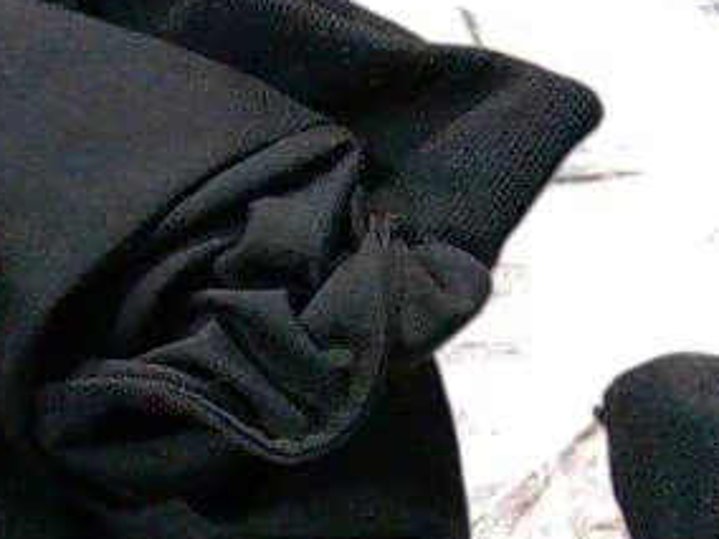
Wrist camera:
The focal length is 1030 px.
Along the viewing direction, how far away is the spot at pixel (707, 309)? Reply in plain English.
Depth: 112.0 cm.

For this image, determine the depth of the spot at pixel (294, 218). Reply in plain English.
Depth: 18.7 cm.

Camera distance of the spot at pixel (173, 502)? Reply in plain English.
Approximately 19.3 cm.

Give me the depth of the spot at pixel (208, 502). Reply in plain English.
Depth: 19.7 cm.

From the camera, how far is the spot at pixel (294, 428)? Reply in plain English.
18.1 cm from the camera.

